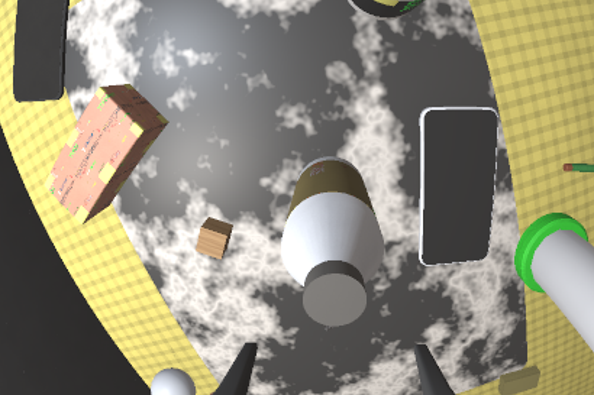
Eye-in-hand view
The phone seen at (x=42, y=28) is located 394 mm from the end effector's fingertips.
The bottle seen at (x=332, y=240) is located 67 mm from the end effector's fingertips.
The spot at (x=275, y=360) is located 304 mm from the end effector's fingertips.
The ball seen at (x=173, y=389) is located 332 mm from the end effector's fingertips.
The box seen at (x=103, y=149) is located 250 mm from the end effector's fingertips.
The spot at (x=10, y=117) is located 425 mm from the end effector's fingertips.
